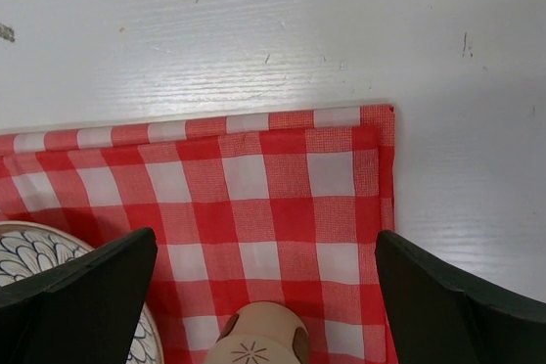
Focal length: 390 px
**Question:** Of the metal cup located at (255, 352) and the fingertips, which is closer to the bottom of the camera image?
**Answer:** The metal cup located at (255, 352)

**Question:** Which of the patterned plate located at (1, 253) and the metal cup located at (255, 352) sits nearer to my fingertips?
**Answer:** The metal cup

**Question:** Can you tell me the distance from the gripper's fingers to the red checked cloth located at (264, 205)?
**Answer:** 11.3 cm

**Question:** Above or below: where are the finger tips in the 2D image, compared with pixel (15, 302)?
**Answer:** Above

